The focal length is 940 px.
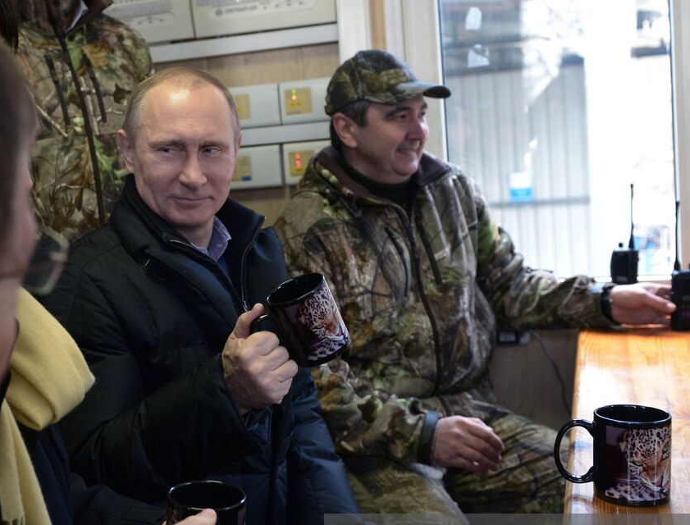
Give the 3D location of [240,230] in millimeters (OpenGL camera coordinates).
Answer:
(-211, 64, -1903)

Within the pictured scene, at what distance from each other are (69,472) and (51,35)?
1.34 m

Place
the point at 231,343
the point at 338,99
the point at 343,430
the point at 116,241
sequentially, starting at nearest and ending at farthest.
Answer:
the point at 231,343, the point at 116,241, the point at 343,430, the point at 338,99

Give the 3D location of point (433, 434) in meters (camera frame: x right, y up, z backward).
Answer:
(0.20, -0.39, -2.13)

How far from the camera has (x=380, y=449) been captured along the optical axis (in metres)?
2.13

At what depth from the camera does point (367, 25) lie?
2884mm

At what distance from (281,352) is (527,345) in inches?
59.1

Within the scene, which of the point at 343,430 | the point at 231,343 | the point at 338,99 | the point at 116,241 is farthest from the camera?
the point at 338,99

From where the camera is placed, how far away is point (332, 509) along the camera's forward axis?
5.77 feet

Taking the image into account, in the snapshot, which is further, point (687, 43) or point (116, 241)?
point (687, 43)

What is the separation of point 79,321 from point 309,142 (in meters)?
1.42

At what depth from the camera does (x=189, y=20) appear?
9.85ft

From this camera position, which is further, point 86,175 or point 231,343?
point 86,175

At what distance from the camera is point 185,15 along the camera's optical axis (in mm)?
2999

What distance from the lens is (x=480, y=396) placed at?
254 cm

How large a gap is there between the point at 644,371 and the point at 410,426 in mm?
519

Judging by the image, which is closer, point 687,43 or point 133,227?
point 133,227

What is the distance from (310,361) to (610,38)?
185 centimetres

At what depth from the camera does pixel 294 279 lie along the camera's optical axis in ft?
4.89

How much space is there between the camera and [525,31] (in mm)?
2905

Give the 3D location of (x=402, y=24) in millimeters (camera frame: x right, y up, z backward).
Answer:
(178, 740, -2942)

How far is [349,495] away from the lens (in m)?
1.83

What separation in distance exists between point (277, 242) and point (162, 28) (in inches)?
52.7
